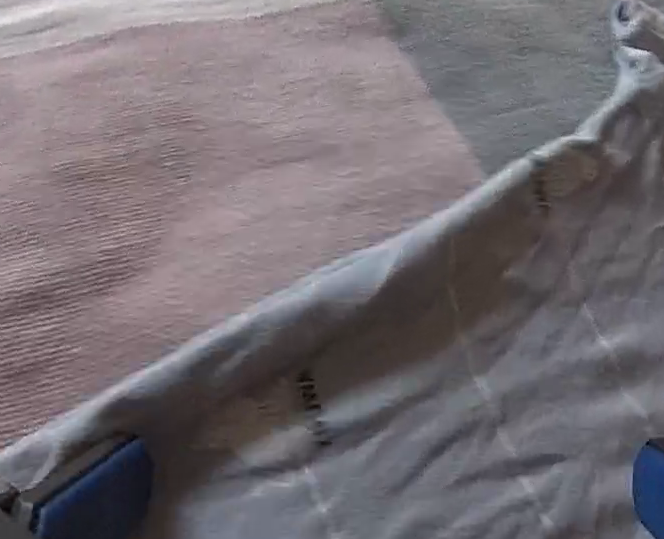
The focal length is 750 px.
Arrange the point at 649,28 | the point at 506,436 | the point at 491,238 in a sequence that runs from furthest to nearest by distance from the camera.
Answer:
the point at 649,28, the point at 491,238, the point at 506,436

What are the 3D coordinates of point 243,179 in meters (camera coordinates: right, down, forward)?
(-0.024, -0.025, 0.203)

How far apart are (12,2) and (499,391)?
0.656 feet

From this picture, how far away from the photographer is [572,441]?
0.170 m

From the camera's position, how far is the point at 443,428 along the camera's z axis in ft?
0.540

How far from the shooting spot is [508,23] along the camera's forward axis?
264 mm

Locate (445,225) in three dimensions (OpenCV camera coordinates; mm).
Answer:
(28, -11, 185)

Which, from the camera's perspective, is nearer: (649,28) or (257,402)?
(257,402)

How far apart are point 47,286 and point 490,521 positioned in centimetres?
11.7

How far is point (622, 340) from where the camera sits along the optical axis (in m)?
0.189

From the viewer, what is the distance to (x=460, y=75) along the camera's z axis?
0.244 metres

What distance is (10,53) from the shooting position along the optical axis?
214mm

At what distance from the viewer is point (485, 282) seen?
0.186 m

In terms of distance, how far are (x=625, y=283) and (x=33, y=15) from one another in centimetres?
20.5

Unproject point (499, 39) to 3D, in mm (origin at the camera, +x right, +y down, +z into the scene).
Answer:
(60, -84, 257)

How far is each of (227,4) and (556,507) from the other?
192 mm

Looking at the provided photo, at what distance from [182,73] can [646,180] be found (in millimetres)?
147

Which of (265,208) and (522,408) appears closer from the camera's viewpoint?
(522,408)

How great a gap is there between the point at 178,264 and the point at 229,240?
15 millimetres

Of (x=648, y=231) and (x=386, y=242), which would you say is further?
(x=648, y=231)

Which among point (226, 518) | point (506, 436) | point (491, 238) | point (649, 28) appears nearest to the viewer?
point (226, 518)

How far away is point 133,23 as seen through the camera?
0.231 m

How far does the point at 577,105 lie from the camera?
24.5 centimetres
